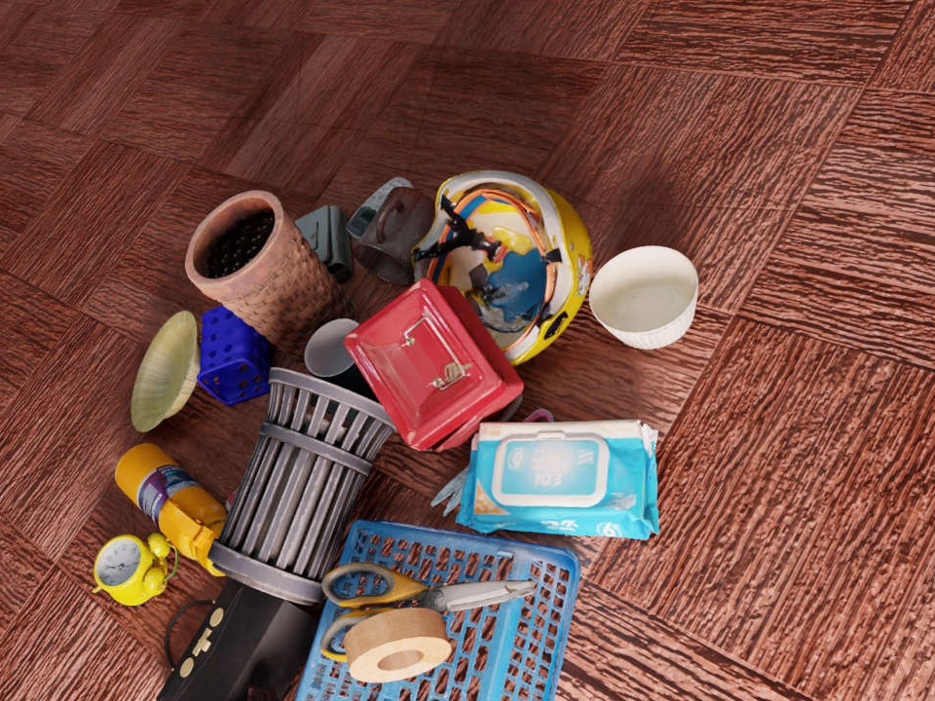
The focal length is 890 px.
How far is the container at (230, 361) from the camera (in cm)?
124.7
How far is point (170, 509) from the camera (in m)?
1.099
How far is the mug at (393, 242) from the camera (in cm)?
119.6
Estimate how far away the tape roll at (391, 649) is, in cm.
80.5
